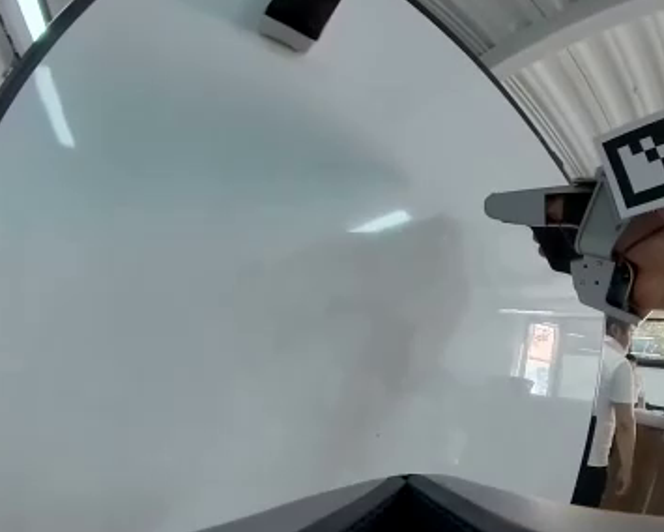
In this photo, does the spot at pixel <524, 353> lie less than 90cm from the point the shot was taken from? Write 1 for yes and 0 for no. 1
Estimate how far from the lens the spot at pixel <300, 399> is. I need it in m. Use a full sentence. Looking through the camera, the spot at pixel <300, 399> is about 0.209m away.
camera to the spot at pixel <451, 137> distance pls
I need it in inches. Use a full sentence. The camera sees the spot at pixel <451, 137> at a depth of 13.0in.
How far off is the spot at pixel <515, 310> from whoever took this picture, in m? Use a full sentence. The range from the camera to the spot at pixel <515, 310> is 0.356m.
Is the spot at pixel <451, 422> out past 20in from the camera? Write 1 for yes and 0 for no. 0
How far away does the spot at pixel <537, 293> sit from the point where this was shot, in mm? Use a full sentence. Measured from the camera, the spot at pixel <537, 293> is 395mm away.
